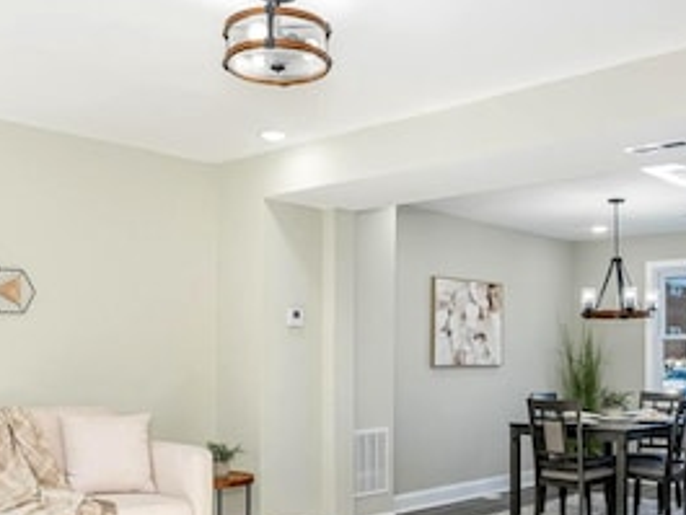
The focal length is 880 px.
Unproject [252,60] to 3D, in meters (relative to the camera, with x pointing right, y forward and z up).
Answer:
(-0.31, 3.09, 0.66)

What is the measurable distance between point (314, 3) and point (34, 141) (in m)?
2.41

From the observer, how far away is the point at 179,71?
4077 millimetres

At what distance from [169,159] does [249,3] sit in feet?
8.30

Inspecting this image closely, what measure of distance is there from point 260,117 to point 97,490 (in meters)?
2.14

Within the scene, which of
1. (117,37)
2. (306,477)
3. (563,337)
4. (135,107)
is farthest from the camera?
(563,337)

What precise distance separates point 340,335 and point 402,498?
76.3 inches

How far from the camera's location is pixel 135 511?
417cm

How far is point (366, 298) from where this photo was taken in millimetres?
6234

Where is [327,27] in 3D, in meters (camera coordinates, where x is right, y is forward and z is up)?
(-0.05, 3.24, 0.81)

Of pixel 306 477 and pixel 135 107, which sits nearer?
pixel 135 107

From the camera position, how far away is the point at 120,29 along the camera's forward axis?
3.59 metres

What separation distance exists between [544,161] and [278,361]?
2091 millimetres

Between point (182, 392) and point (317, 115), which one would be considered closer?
point (317, 115)

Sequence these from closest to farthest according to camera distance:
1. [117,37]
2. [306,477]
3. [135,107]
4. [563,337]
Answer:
1. [117,37]
2. [135,107]
3. [306,477]
4. [563,337]

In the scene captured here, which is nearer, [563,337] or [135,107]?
[135,107]

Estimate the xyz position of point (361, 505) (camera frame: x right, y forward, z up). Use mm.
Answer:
(128, 6034, -1756)

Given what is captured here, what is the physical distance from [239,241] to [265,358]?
79 centimetres

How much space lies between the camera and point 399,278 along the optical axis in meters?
7.18

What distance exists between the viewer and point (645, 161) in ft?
14.6

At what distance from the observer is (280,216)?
5625 mm

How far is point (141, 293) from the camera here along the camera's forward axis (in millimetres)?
5432

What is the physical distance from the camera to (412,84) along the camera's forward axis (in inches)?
164
